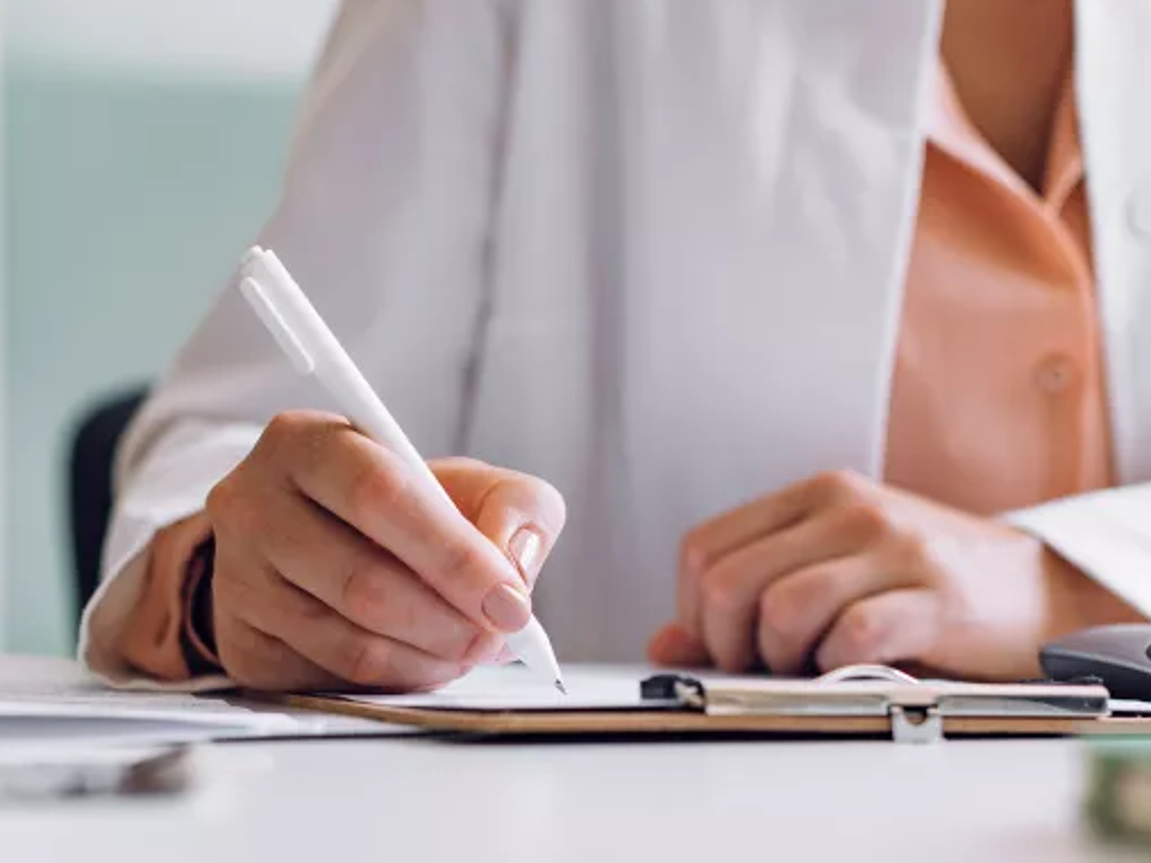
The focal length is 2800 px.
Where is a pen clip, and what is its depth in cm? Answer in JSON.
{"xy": [278, 325], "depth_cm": 83.1}
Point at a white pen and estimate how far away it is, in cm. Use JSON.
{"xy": [357, 398], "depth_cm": 84.6}
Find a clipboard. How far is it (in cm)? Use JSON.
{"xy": [809, 711], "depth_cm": 74.8}
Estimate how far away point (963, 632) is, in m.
1.066
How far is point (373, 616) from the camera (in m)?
0.859
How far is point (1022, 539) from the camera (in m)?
1.115
